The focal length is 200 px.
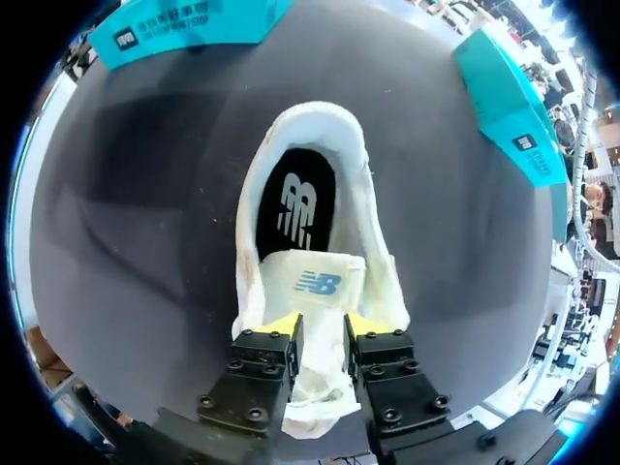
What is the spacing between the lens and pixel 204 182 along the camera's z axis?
0.17 meters

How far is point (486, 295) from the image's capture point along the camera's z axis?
0.27 m

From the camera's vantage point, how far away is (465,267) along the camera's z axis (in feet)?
0.81

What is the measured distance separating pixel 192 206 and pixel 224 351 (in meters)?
0.15

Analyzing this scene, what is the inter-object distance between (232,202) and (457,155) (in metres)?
0.32

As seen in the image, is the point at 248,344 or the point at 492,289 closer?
the point at 248,344

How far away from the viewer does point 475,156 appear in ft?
0.86

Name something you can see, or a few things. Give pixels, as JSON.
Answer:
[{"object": "dark insole", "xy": [295, 204]}, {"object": "white tongue", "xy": [316, 283]}]

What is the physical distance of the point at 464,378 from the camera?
0.26 meters

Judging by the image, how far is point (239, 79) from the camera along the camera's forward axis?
0.583ft

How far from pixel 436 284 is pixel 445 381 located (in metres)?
0.20

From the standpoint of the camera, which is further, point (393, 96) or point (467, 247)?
point (467, 247)

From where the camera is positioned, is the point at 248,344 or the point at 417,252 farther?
the point at 417,252

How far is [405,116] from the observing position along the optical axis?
0.23m

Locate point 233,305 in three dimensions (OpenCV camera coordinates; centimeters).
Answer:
(-8.8, 6.6, 17.8)

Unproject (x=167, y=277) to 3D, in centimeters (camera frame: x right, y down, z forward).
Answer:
(-16.1, 4.0, 16.1)

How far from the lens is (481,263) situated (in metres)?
0.26

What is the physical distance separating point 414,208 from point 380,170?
6.1cm
